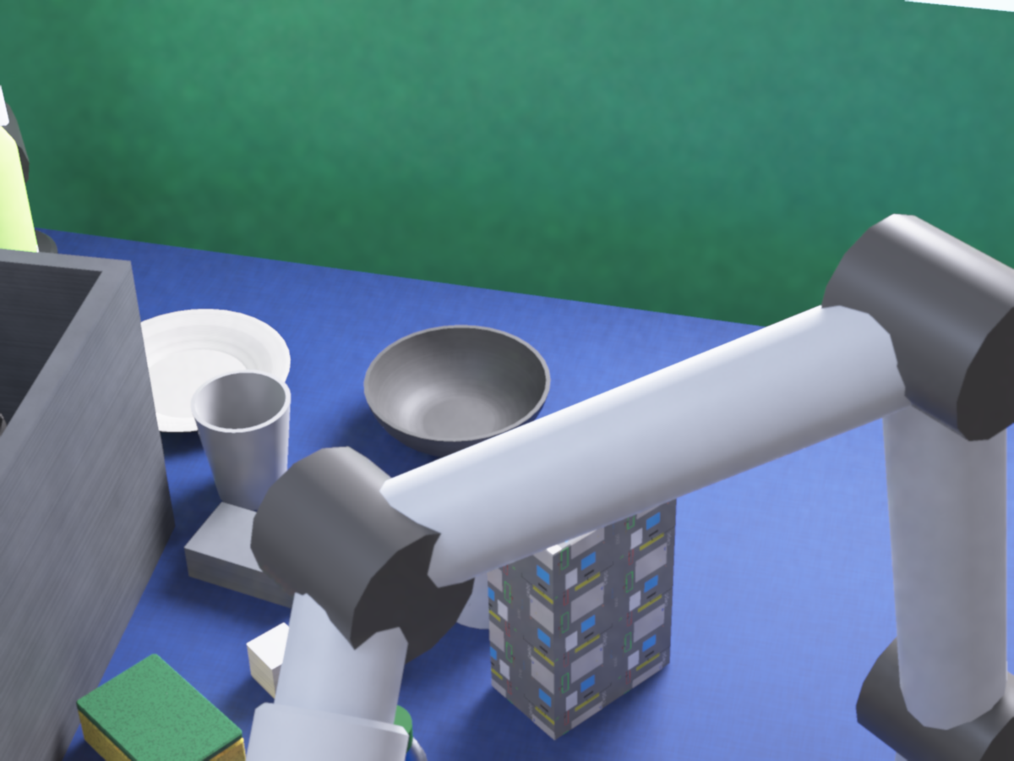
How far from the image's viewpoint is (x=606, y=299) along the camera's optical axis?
1653mm

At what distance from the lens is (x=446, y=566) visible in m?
0.841

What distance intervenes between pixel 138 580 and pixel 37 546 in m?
0.176

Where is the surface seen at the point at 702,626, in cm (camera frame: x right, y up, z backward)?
(12.5, -15.8, -126.7)

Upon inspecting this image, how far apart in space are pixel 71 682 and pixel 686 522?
1.384ft

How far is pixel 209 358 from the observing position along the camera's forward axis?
4.899ft

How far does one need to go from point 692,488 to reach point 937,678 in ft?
0.684

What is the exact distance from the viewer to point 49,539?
1136 millimetres

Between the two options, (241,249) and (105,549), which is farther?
(241,249)

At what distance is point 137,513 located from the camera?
127.6 centimetres

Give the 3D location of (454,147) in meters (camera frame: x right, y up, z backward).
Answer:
(-0.043, 0.188, -1.598)

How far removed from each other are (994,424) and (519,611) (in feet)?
1.357

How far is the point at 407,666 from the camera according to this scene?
1245 millimetres

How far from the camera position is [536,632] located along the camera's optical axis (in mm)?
1154

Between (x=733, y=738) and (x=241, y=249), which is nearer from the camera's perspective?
(x=733, y=738)

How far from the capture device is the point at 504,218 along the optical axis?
162.9cm

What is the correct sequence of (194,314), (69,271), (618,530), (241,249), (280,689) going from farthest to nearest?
(241,249), (194,314), (69,271), (618,530), (280,689)
